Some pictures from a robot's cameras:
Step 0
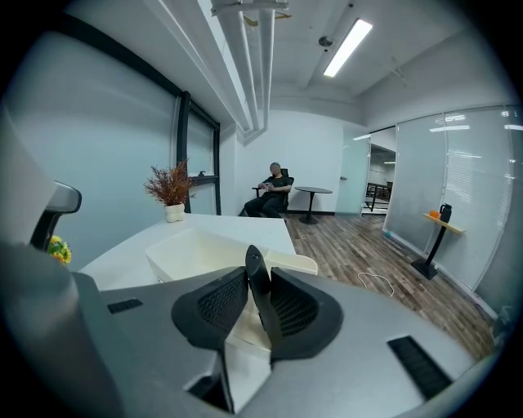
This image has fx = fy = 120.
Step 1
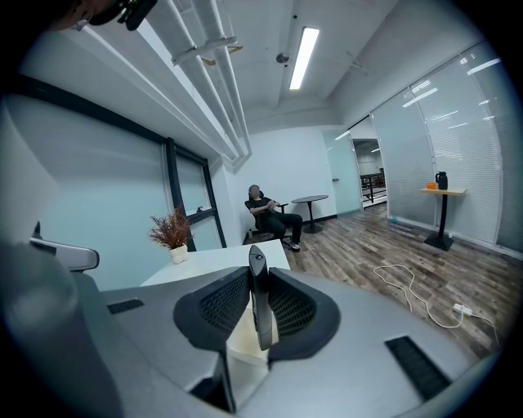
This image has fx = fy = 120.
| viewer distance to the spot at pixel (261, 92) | 7 ft. |
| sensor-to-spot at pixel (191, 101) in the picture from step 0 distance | 3 ft. |
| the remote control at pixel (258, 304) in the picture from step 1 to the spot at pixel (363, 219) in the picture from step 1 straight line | 11 ft. |
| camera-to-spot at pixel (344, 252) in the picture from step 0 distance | 5 ft. |
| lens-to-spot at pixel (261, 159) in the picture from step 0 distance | 9 ft. |
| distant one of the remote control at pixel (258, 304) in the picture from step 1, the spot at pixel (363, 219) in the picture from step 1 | The spot at pixel (363, 219) in the picture from step 1. |
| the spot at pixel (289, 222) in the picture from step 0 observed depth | 8 ft. |
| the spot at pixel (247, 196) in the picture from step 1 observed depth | 10 ft. |
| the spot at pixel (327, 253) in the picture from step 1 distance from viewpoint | 5 ft. |
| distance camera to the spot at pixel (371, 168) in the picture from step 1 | 9 ft. |
